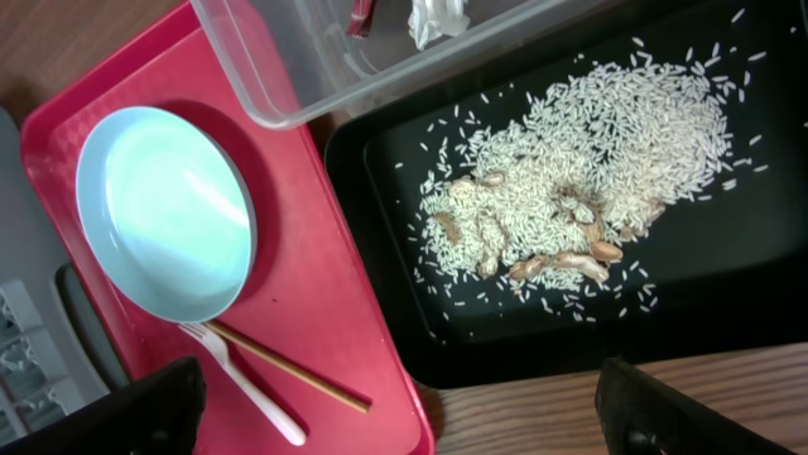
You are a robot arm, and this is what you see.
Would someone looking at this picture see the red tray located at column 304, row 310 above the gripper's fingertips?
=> Yes.
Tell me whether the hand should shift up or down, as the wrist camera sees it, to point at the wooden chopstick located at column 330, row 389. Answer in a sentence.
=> In the gripper's camera frame, the direction toward the wooden chopstick located at column 330, row 389 is down.
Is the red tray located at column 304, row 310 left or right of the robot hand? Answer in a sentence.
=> Measured against the claw, the red tray located at column 304, row 310 lies left.
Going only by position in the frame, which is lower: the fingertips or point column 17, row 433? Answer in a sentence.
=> Point column 17, row 433 is lower in the frame.
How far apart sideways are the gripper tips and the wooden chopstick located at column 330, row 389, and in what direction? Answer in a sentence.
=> Laterally, the wooden chopstick located at column 330, row 389 lies away from the gripper tips by 0.061 metres to the left.
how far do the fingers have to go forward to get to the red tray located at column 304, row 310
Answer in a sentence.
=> Only counting the approach direction, the red tray located at column 304, row 310 is forward of the fingertip plane by 0.209 metres.
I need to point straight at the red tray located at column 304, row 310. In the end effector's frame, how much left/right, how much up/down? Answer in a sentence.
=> The in-plane displacement from the gripper axis to the red tray located at column 304, row 310 amounts to 0.081 metres to the left and 0.134 metres down.
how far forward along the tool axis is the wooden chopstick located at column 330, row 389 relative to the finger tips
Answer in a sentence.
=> Along where the gripper points, the separation between its tips and the wooden chopstick located at column 330, row 389 is 0.189 metres.
